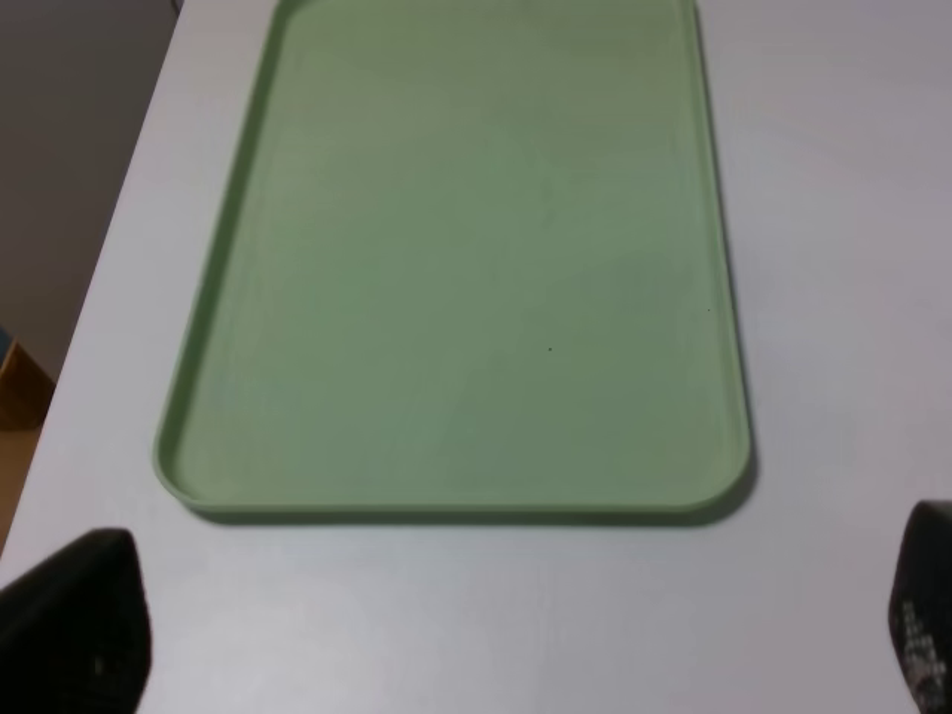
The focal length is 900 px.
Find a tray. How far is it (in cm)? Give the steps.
Position in the image: (464, 311)
Edges: (208, 258), (725, 258)
Apparent span = 725 - 208 = 517 px
Real span ≈ 26.2 cm
Depth = focal length · real span / apparent span = 900 · 26.2 / 517 = 45.6 cm
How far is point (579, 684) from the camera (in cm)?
34.2
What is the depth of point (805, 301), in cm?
43.2
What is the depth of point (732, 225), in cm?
46.2
